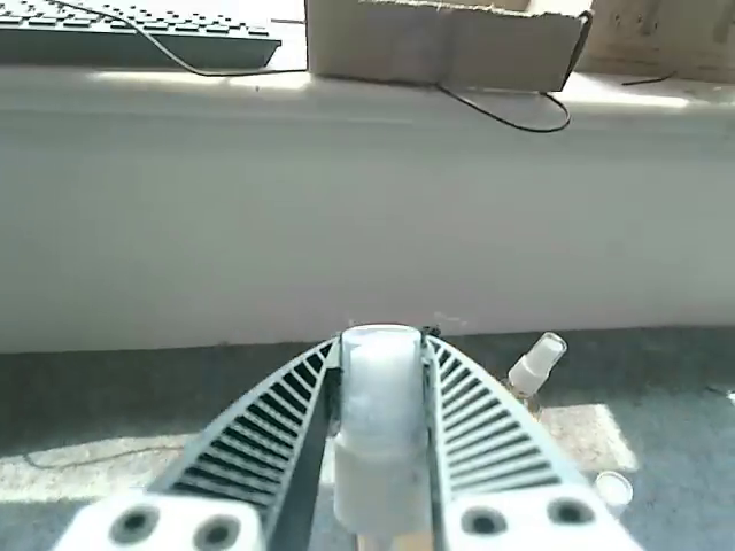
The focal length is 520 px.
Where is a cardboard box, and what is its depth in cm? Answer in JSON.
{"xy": [384, 40], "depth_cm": 34.0}
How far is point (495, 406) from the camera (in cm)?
10.3
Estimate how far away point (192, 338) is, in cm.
51.5
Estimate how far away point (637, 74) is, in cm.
44.9
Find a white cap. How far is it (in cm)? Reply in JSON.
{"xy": [530, 373], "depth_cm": 35.4}
